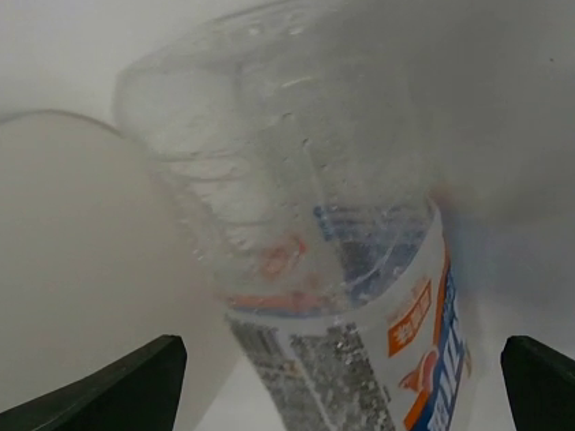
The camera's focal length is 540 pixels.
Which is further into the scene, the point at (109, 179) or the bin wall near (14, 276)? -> That would be the point at (109, 179).
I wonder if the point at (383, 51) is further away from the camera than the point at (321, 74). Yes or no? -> yes
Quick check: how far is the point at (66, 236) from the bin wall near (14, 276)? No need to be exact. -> Approximately 22 mm.
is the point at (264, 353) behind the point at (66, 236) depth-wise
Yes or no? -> no
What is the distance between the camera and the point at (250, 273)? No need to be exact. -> Roughly 143 mm from the viewpoint.
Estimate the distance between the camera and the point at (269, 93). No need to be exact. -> Somewhere near 119 mm.
